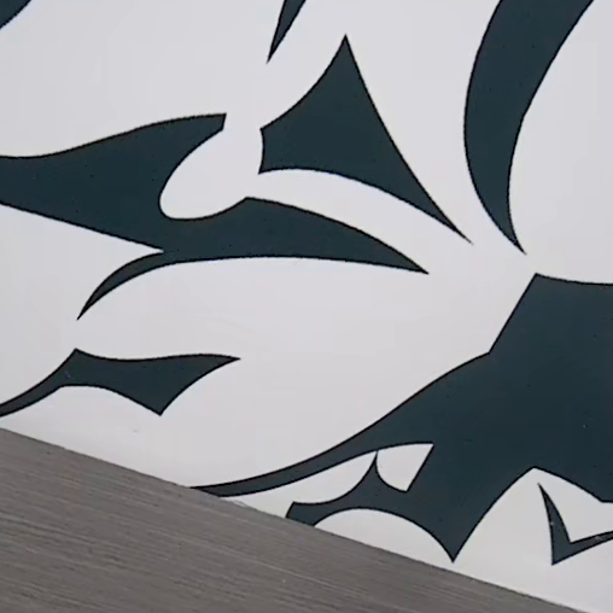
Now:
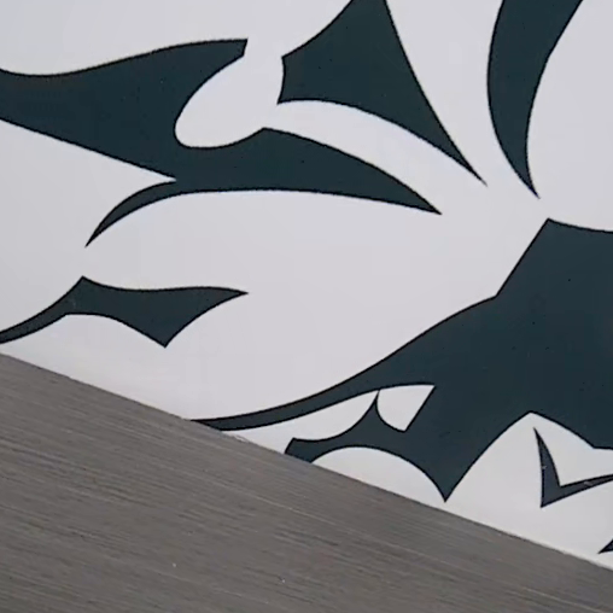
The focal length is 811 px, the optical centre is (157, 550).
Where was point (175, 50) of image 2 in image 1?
[156, 126]
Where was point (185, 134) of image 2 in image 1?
[169, 207]
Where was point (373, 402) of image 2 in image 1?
[372, 463]
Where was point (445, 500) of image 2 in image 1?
[452, 560]
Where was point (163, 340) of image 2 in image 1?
[157, 409]
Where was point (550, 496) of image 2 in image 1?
[561, 553]
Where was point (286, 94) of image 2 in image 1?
[267, 164]
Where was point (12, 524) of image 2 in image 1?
[5, 595]
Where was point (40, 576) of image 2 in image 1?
out of view
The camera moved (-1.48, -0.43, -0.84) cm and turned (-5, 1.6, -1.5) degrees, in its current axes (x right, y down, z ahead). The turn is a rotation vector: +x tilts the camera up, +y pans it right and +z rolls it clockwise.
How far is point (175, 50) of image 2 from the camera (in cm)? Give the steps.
Match in image 1: (156, 126)
Lens distortion: small, but non-square pixels can throw off triangulation
Depth by eye: about 38.9 cm
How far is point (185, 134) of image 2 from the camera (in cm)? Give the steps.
Match in image 1: (169, 207)
Lens distortion: small, but non-square pixels can throw off triangulation
Depth by eye: about 41.6 cm
